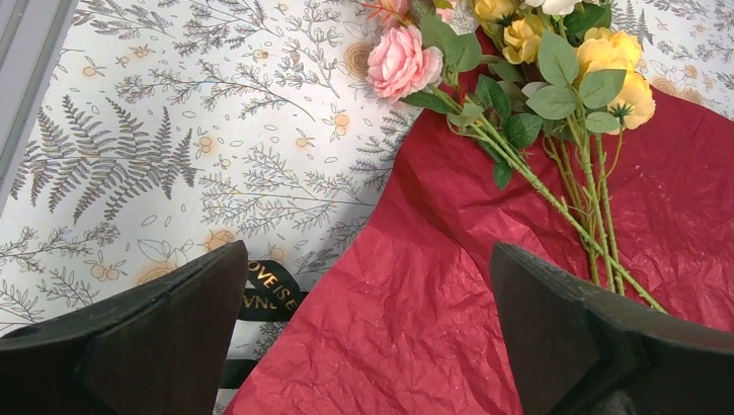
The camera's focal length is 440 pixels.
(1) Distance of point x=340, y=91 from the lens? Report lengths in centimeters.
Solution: 39.6 centimeters
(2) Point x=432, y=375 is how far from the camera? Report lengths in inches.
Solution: 13.9 inches
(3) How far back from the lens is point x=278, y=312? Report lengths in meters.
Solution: 0.332 meters
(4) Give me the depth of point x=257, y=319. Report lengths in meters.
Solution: 0.332 meters
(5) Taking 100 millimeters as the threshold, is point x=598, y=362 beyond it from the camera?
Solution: No
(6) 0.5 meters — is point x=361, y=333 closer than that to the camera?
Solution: Yes
